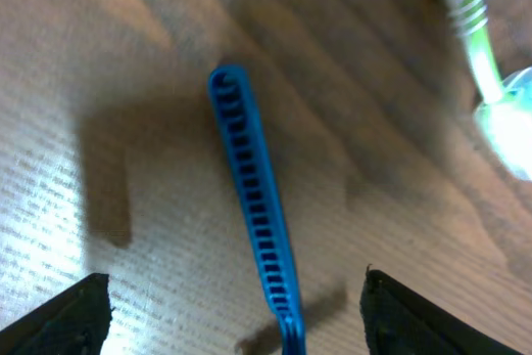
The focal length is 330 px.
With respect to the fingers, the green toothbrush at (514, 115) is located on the right.
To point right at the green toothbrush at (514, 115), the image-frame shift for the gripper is up.
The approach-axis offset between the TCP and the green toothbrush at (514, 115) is 4 centimetres.
